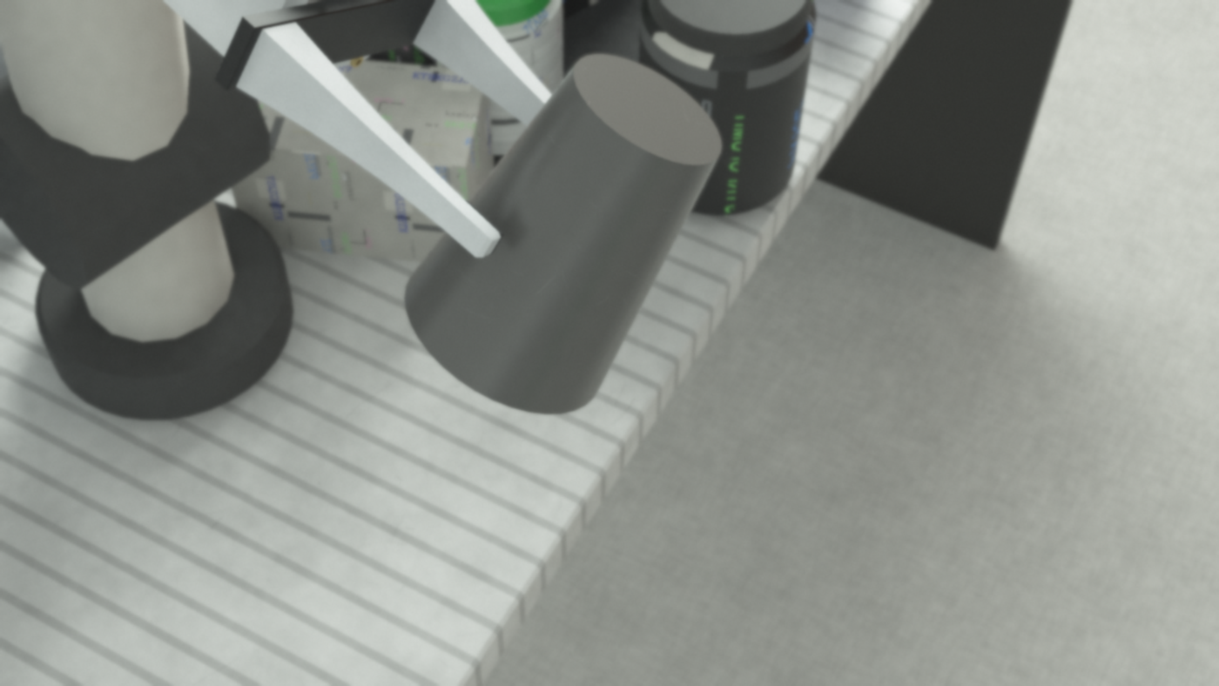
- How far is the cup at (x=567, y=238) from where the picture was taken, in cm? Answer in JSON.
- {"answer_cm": 47.5}
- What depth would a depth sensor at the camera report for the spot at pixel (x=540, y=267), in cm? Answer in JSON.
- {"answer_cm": 48.0}
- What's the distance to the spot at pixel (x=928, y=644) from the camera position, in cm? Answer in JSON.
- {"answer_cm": 161.8}
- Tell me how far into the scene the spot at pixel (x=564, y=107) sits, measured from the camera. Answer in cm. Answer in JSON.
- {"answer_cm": 47.0}
